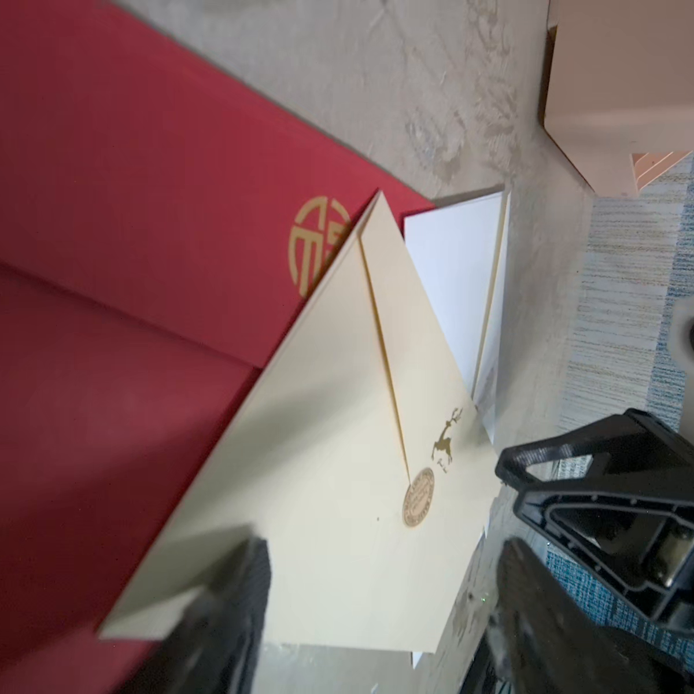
In the gripper frame, the red envelope's up/down displacement from the approach line is 7.7cm up.
Measured against the claw, the red envelope lies left.
The left/right gap between the gripper fingers and the round gold sticker measures 1.4cm to the right.
Only counting the approach direction, the round gold sticker is forward of the fingertip plane by 6.3cm.
